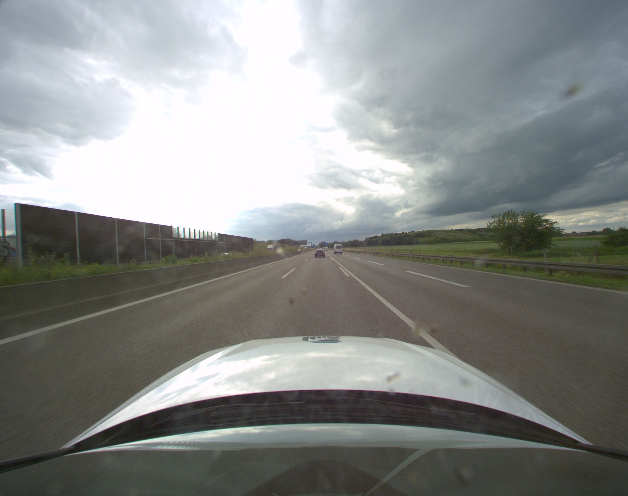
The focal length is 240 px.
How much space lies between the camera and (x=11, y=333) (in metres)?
4.81

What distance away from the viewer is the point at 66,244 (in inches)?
1016

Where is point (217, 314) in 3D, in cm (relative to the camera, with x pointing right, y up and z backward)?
(-232, -159, -576)

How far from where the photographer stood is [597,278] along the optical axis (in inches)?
392

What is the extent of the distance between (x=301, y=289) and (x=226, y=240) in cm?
6472

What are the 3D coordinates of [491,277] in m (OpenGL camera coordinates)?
(8.28, -1.35, -10.86)

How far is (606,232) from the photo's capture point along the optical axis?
41263 mm

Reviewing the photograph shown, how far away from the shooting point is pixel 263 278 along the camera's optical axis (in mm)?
12924

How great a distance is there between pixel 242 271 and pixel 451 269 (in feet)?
46.5

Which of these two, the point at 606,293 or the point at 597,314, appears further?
the point at 606,293

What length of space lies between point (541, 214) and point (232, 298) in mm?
53242

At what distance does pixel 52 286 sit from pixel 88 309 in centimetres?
100

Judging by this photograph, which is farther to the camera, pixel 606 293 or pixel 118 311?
pixel 606 293

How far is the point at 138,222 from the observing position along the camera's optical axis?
35.9 metres

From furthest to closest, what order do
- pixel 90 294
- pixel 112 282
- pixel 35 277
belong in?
1. pixel 112 282
2. pixel 90 294
3. pixel 35 277

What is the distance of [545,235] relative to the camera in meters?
38.1

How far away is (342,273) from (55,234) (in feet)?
99.7

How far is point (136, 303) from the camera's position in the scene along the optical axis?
7.38m

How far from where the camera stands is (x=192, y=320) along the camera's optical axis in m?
5.30

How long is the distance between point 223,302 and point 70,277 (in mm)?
4111

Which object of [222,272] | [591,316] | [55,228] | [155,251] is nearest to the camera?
[591,316]

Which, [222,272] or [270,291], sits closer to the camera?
[270,291]

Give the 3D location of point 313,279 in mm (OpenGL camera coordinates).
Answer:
(-11, -1563, -11925)
